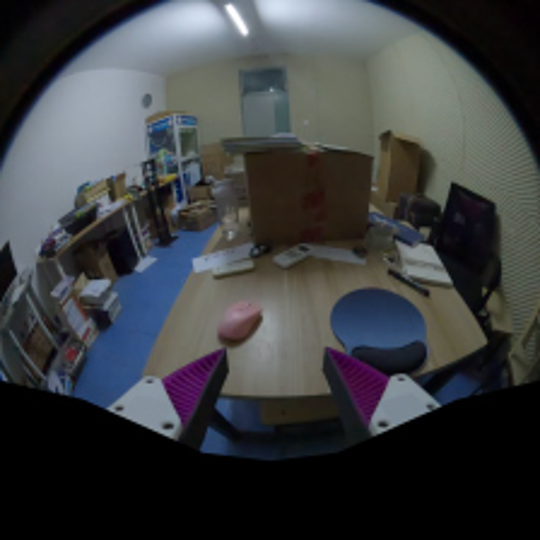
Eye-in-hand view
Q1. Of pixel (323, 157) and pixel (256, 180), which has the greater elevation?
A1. Of pixel (323, 157) and pixel (256, 180), pixel (323, 157) is higher.

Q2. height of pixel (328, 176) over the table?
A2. Measured up from the table, pixel (328, 176) is at 230 mm.

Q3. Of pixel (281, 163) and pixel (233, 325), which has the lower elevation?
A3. The one that's lower is pixel (233, 325).

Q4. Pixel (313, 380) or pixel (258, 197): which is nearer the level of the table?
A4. Of pixel (313, 380) and pixel (258, 197), pixel (313, 380) is lower.

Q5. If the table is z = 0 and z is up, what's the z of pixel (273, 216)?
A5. Pixel (273, 216) is 106 mm above the table.

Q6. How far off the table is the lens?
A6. The camera is 336 mm above the table.

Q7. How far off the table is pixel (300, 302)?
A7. Measured up from the table, pixel (300, 302) is at 0 mm.

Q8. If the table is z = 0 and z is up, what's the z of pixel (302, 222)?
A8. Pixel (302, 222) is 76 mm above the table.

